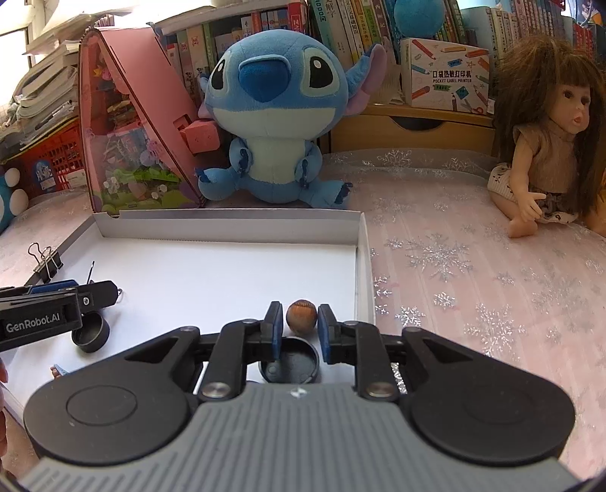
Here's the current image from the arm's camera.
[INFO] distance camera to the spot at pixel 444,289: 19.0 centimetres
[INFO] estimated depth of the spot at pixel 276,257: 22.9 centimetres
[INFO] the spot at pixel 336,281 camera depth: 20.4 centimetres
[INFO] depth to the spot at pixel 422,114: 31.4 centimetres
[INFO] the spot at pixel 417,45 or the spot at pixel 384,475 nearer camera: the spot at pixel 384,475
